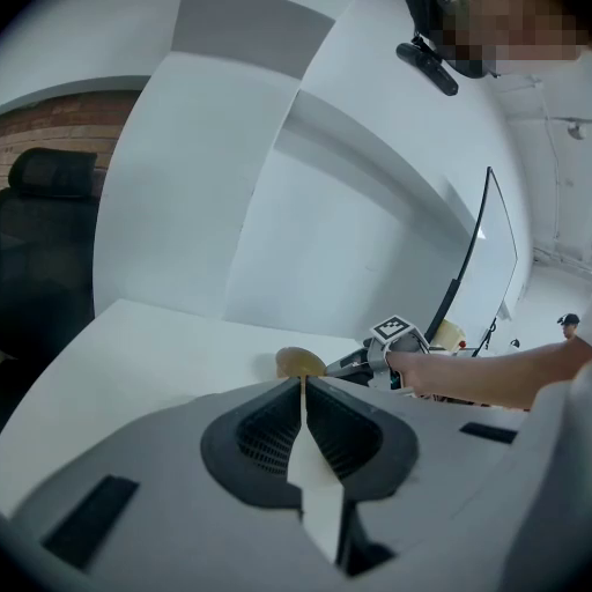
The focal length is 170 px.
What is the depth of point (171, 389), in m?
0.228
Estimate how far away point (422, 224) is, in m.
0.813
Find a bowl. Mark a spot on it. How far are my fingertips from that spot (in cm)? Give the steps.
Where the fingertips would meet: pixel (312, 372), depth ≈ 11.0 cm
Bowl: pixel (296, 362), depth ≈ 35.9 cm
Ahead = object depth − fingertip depth = 35.9 − 11.0 = 24.9 cm
Right of the fingertips ≈ -1.6 cm
Down from the fingertips ≈ 9.8 cm
Total distance = √(ahead² + right² + down²) = √(24.9² + (-1.6)² + 9.8²) = 26.8 cm
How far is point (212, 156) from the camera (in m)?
0.335
